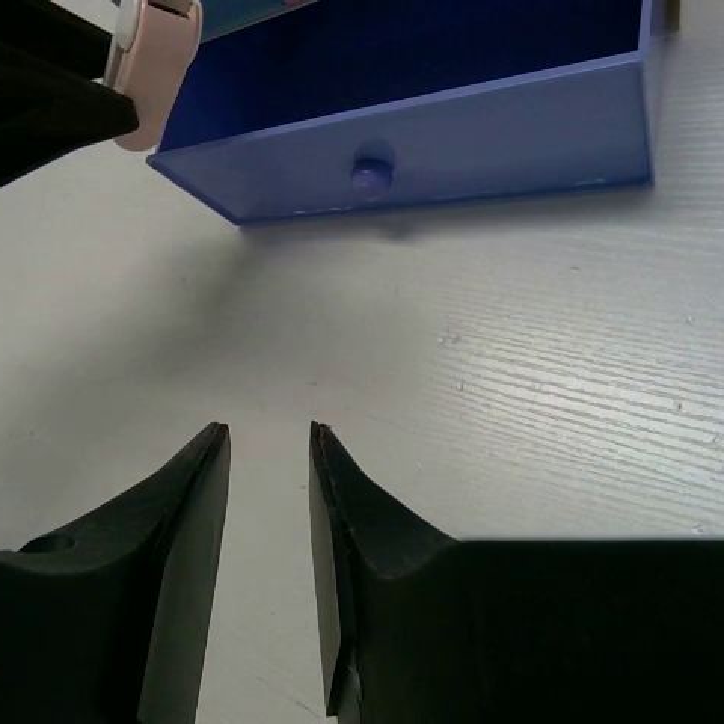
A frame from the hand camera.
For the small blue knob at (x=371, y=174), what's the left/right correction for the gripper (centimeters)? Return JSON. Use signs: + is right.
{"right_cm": 4.0}

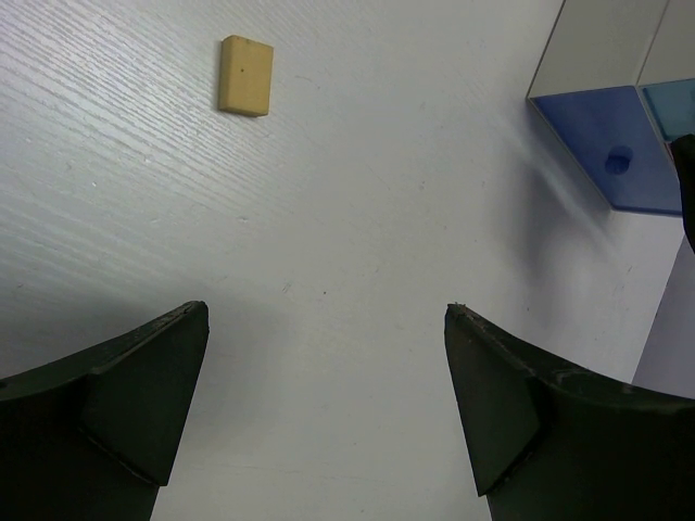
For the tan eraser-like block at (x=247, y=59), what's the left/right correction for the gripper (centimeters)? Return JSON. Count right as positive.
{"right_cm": -3.9}

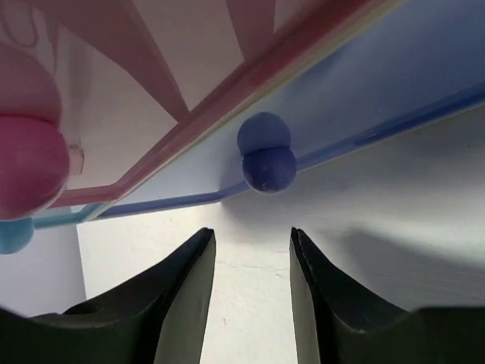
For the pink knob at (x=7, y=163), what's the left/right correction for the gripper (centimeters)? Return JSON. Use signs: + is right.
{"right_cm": -3.3}

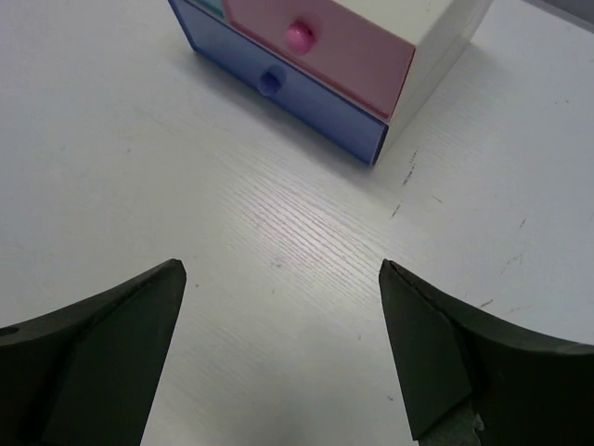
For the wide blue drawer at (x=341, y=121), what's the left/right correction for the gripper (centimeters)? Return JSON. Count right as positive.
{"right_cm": 4.1}

